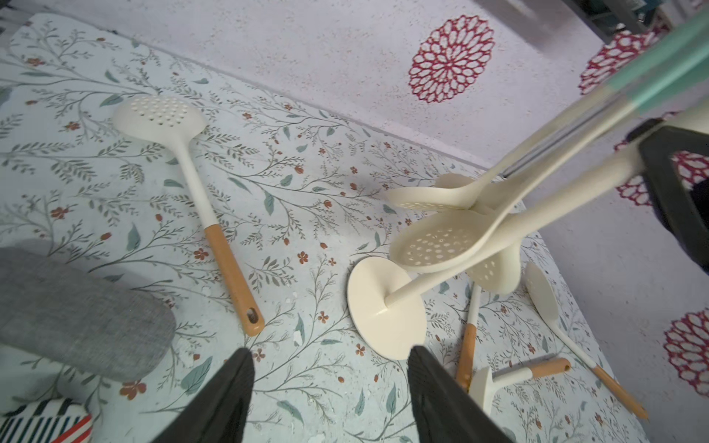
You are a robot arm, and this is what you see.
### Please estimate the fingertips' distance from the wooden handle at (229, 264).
219 millimeters

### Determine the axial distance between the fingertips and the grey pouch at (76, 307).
89 millimeters

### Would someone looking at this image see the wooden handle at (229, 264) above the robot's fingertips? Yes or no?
yes

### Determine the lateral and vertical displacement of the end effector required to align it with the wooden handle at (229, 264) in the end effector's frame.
left 120 millimeters / down 80 millimeters

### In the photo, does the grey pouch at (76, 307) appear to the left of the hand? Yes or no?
yes

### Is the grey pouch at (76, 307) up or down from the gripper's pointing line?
down

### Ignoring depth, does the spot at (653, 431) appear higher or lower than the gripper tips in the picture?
lower

